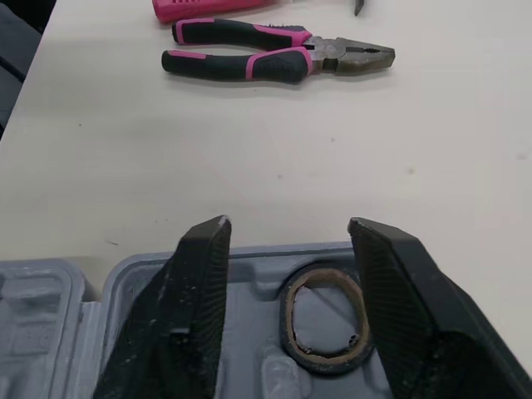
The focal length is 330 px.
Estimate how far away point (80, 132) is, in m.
0.198
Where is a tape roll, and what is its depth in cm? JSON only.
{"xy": [317, 274], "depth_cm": 14.3}
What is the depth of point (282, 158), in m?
0.189
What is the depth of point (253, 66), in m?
0.207
